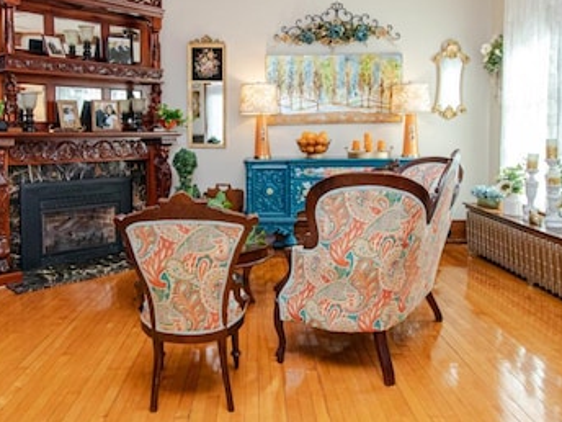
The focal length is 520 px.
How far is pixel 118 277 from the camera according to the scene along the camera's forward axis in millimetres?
4608

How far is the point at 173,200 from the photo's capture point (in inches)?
88.2

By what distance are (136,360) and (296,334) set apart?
0.99 metres

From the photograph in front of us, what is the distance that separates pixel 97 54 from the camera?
495cm

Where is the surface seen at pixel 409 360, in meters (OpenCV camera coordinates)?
(0.71, 0.82, 3.01)

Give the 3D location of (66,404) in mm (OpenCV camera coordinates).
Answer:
(-1018, 903, 2506)

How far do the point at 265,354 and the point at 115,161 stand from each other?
285 centimetres

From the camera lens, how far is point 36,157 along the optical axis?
4407 mm

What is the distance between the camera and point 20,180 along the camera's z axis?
4484 millimetres

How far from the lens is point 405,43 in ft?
18.6

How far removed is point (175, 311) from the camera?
7.92 feet

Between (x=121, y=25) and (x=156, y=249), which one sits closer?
(x=156, y=249)

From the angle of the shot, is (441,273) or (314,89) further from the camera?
(314,89)

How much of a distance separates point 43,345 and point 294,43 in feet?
13.0

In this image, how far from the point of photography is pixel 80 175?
193 inches

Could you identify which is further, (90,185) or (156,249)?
(90,185)

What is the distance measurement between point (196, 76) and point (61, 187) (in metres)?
1.91

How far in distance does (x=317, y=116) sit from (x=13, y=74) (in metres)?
3.06

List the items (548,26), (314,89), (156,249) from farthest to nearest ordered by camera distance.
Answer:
(314,89) → (548,26) → (156,249)

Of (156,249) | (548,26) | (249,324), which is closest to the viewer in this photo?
(156,249)

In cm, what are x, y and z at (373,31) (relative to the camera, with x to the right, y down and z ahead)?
(101, -198, 558)

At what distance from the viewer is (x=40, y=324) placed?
137 inches

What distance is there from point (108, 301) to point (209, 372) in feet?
4.79
